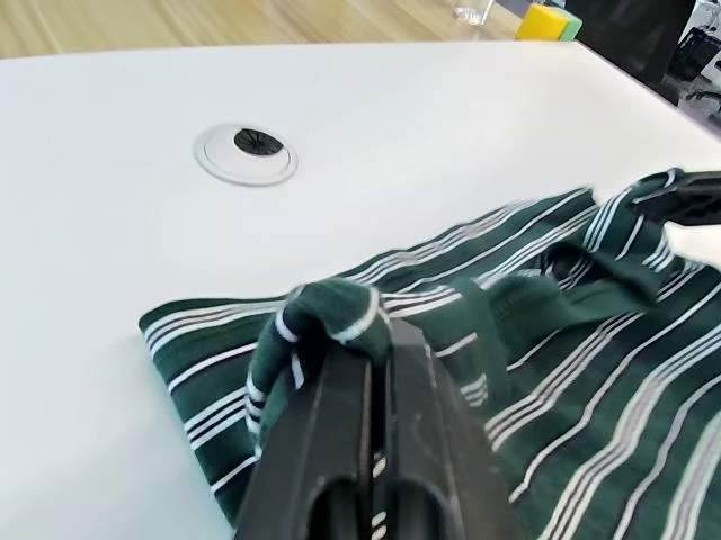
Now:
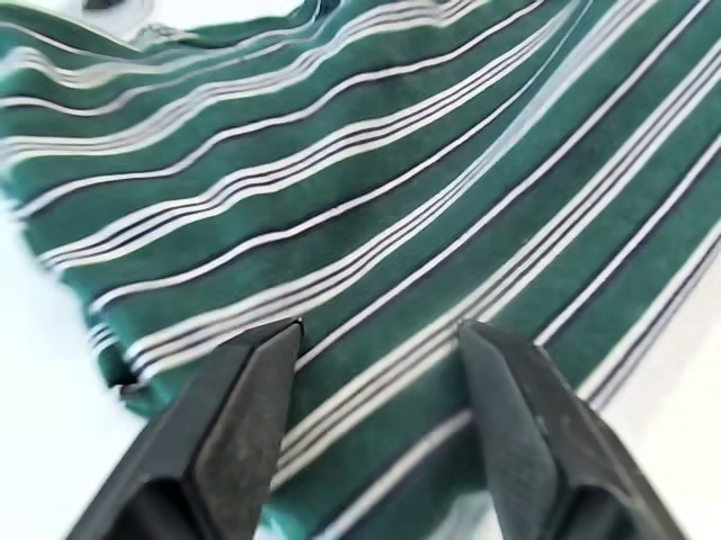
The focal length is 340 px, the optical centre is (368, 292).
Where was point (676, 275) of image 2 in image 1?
out of view
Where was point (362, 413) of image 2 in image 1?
out of view
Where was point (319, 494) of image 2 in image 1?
out of view
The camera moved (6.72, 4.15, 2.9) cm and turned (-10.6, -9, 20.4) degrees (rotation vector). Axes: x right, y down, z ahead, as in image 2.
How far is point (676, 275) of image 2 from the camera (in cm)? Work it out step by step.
Same point in image 1: out of view, so can't triangulate
Depth ≈ 10.2 cm
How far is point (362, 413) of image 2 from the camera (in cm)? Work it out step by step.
Same point in image 1: out of view, so can't triangulate
Depth ≈ 9.2 cm
